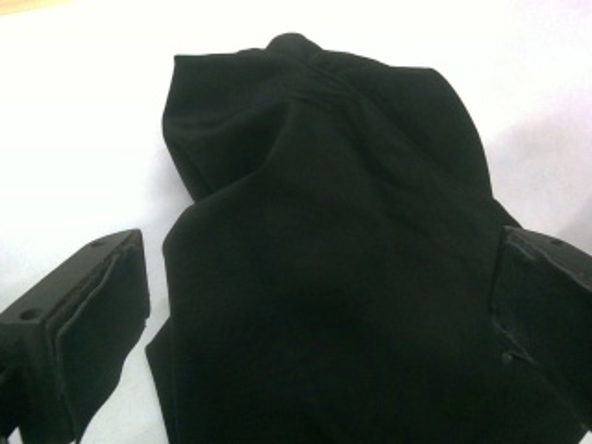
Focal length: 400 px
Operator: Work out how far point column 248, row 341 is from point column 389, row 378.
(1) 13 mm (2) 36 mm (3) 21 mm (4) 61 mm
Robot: (4) 61 mm
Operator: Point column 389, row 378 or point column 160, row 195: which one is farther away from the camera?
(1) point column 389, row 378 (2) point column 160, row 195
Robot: (2) point column 160, row 195
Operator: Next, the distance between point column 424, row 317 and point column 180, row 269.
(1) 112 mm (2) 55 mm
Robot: (1) 112 mm
